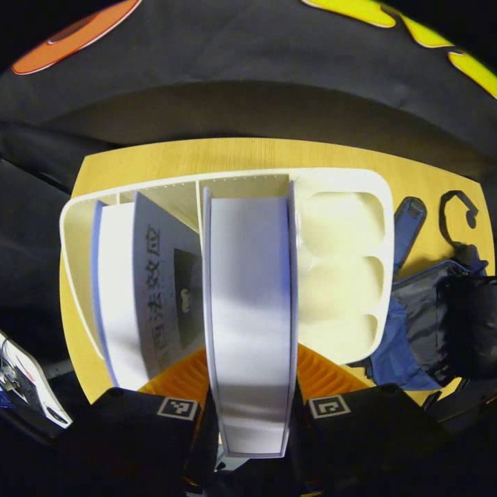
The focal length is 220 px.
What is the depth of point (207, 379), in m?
0.090
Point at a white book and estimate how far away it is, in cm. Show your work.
Location: (246, 223)
Endpoints: (205, 324), (296, 321)
Size in pixels = √((296 − 205)² + (324 − 321)²) = 91 px
Actual size ≈ 4.0 cm
Depth = focal length × actual size ÷ size in pixels = 220 × 4.0 ÷ 91 = 9.7 cm
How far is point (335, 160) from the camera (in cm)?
37.3
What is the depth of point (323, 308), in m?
0.194
